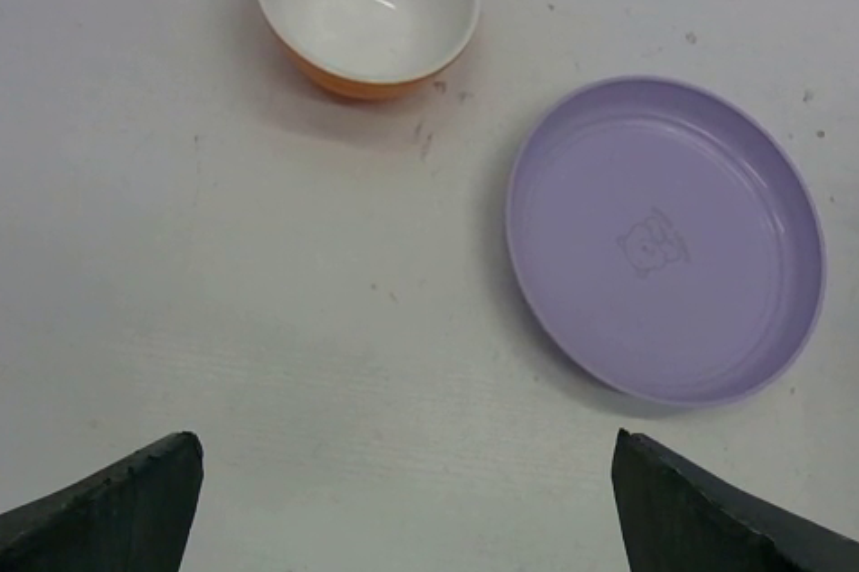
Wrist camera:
How far is it, along the gripper's heading, from the fingertips to the lilac plate at pixel x=666, y=244? Answer in m. -> 0.251 m
If the end effector travels 0.15 m straight along where it's pointed, does it stop short of the bowl at pixel x=374, y=8? -> yes
What is the lateral distance, with direction, from the gripper tips to the bowl at pixel x=374, y=8? Answer in m. -> left 0.027 m
Which way, and how far, should the hand shift sideways to be centered on the lilac plate at pixel x=666, y=244? Answer in m. -> right 0.145 m
